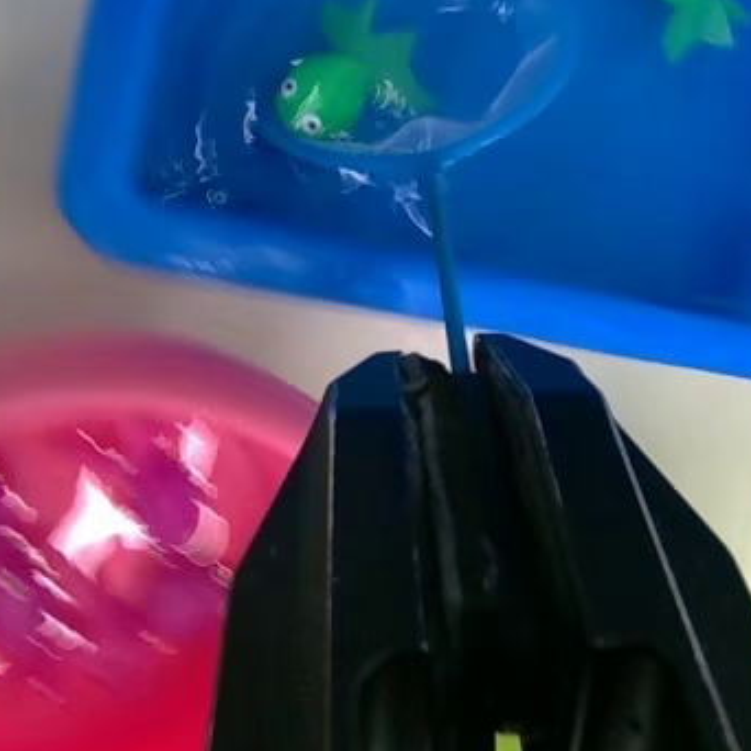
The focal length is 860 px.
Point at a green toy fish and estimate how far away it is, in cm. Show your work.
Pixel: (321, 95)
Edges: (327, 3), (358, 118)
Span in the image = sqrt((358 - 327)^2 + (118 - 3)^2) = 119 px
Real span: about 2.5 cm
Distance from the camera = focal length * real span / span in the image = 860 * 2.5 / 119 = 18.1 cm
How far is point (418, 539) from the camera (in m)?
0.06
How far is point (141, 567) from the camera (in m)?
0.19
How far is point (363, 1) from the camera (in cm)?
18.1
